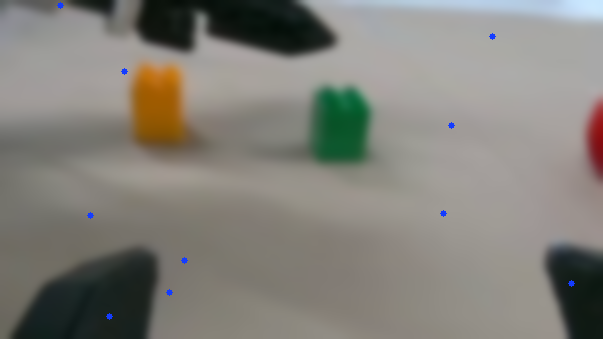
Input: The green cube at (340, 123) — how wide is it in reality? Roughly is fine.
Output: 0.04 m
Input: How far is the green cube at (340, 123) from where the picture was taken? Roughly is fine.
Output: 0.35 m
